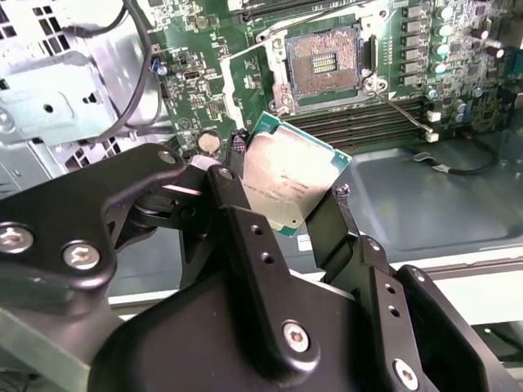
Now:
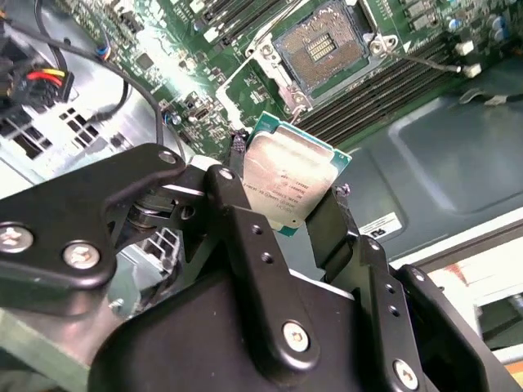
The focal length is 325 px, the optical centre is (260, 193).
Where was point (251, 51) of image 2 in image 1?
[262, 38]
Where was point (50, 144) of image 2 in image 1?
[13, 33]
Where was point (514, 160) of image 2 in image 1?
[443, 219]
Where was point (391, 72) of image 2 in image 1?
[371, 111]
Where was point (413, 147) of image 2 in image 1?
[367, 182]
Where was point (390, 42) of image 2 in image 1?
[380, 85]
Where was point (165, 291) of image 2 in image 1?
hidden
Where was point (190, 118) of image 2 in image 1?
[177, 75]
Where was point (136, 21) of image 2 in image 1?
out of view
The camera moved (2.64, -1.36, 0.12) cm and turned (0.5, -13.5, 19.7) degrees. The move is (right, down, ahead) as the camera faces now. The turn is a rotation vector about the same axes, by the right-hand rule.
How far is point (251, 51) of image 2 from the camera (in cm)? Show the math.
Same point in image 1: (262, 38)
Lens distortion: small
Without the rotation = (262, 38) rotated by (-0.5, 13.5, -19.7) degrees = (285, 35)
Disparity in x = 285 − 251 = 34 px
Pixels from centre = 285 − 260 = 25 px
Depth = (focal length × move right − pixels from centre × move ahead) ÷ disparity = (325 × 2.64 − 25 × 0.12) ÷ 34 = (858 − 3) ÷ 34 = 855 ÷ 34 = 25.1 cm
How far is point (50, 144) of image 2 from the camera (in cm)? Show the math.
Same point in image 1: (13, 33)
Lens distortion: small
Without the rotation = (13, 33) rotated by (-0.5, 13.5, -19.7) degrees = (85, 126)
Disparity in x = 85 − 50 = 35 px
Pixels from centre = 85 − 260 = -175 px
Depth = (focal length × move right − pixels from centre × move ahead) ÷ disparity = (325 × 2.64 − (-175) × 0.12) ÷ 35 = (858 − (-21)) ÷ 35 = 879 ÷ 35 = 25.1 cm
